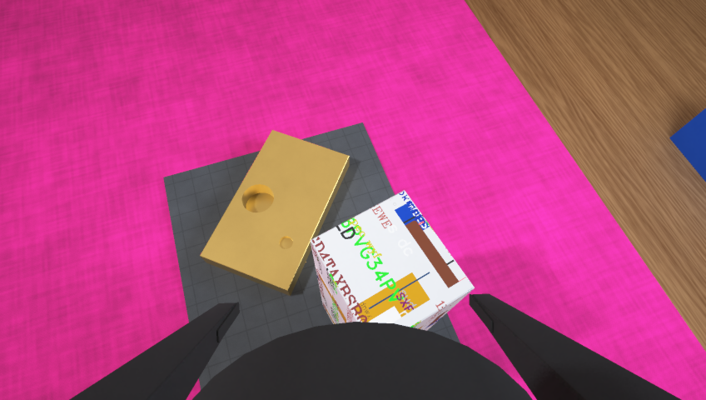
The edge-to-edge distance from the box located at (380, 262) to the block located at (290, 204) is 3.6 centimeters.
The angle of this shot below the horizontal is 64 deg.
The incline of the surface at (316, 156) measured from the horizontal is 0 deg.
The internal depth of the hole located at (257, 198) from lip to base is 2.1 centimeters.
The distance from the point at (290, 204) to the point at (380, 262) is 22.4 centimeters.
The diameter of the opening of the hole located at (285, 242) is 1.5 centimeters.
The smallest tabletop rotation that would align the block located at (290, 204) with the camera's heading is 18 deg.
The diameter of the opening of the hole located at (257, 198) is 3.5 centimeters.
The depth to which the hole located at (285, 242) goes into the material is 0.5 centimeters.
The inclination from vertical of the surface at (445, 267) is 90 deg.
